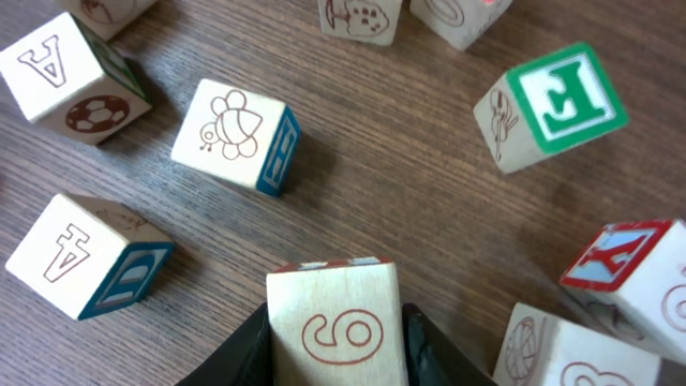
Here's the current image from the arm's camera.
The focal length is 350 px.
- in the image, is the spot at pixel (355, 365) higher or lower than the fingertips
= lower
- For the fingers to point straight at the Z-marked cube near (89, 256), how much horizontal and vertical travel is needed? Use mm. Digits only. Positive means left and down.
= (+80, -6)
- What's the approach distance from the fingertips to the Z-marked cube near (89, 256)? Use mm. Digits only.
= 19
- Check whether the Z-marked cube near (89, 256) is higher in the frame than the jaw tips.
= yes
